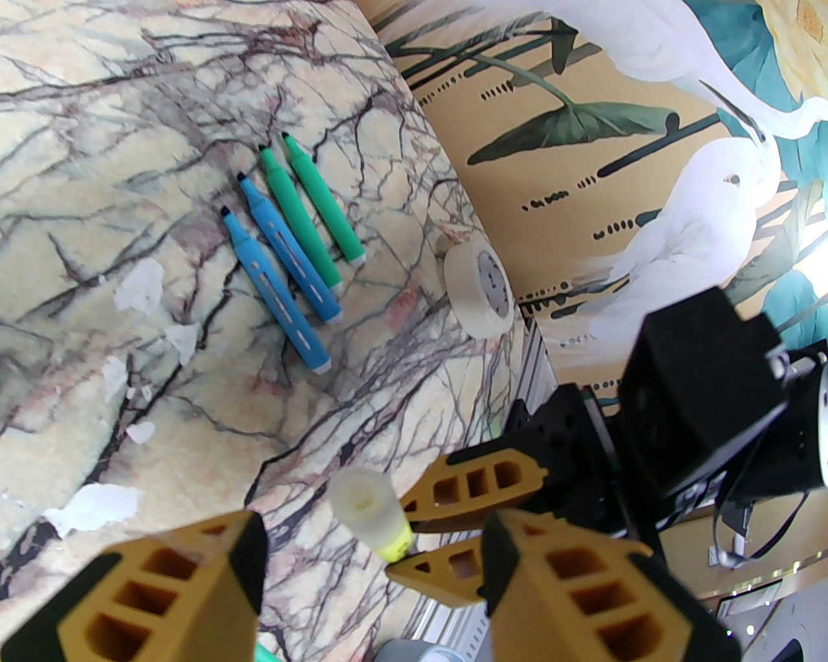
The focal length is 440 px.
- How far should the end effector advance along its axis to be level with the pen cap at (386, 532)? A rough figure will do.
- roughly 6 mm
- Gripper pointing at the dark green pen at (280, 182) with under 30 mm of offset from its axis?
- nope
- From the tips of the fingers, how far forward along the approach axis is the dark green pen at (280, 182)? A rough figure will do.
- roughly 244 mm
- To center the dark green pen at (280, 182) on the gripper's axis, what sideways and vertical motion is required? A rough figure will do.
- 52 mm left, then 35 mm up
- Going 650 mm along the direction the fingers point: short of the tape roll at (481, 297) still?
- nope
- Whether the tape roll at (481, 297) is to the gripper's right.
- yep
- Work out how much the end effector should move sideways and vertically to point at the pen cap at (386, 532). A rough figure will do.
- 8 mm right, then 15 mm down
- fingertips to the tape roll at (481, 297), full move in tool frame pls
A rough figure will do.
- 135 mm right, then 108 mm down, then 353 mm forward
